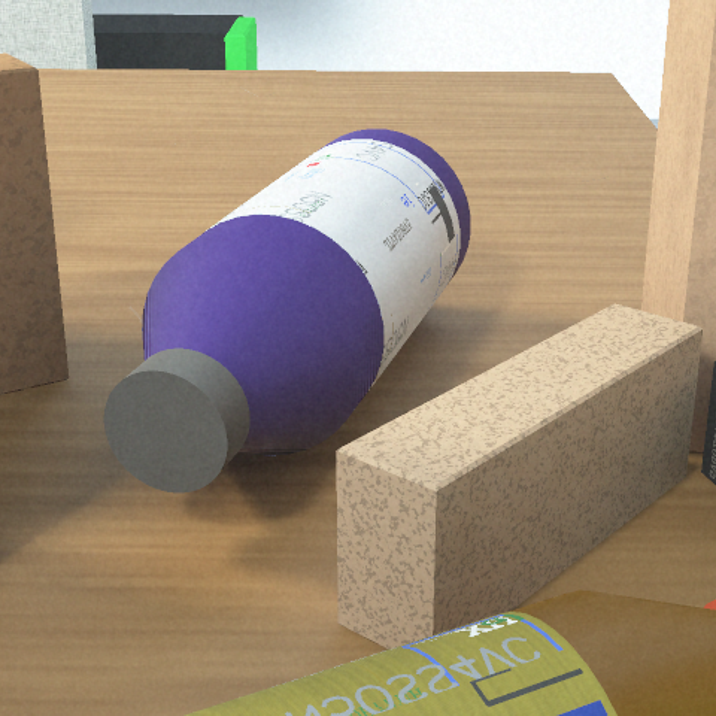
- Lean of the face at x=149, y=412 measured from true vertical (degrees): 0
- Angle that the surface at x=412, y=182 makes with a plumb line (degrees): 50
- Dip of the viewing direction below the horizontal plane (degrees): 23
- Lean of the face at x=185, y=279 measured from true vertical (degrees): 51
